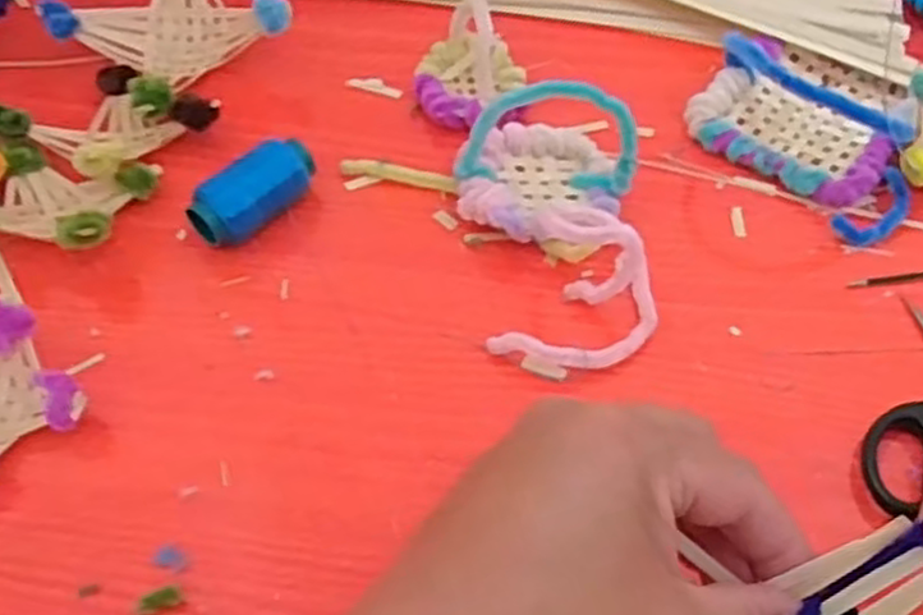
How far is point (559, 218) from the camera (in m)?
0.334
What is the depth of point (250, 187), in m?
0.368
